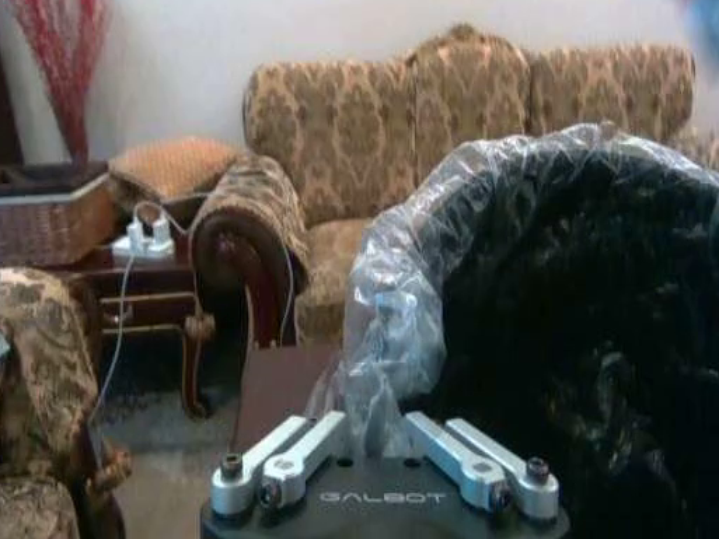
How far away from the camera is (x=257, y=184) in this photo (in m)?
1.672

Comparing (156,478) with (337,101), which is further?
(337,101)

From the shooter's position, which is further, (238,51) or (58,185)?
(238,51)

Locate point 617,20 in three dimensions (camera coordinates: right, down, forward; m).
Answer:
(1.309, -0.954, 2.317)

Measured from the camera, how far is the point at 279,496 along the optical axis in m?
0.130

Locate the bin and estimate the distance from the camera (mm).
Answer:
[590, 336], 263 mm

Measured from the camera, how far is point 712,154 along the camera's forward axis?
1878 millimetres

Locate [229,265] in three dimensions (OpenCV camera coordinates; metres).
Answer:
(-0.428, -0.012, 1.467)

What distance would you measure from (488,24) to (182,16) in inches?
58.52

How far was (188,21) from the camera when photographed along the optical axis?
6.890 ft

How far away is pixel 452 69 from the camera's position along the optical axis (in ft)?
6.628

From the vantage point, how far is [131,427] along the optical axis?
5.682 ft

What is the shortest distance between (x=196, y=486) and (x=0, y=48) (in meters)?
1.827

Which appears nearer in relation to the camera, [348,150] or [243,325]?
[243,325]

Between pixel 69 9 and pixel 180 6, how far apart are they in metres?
0.477

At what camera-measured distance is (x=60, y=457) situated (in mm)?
941

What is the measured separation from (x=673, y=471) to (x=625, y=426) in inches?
1.05

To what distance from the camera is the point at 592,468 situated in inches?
10.33
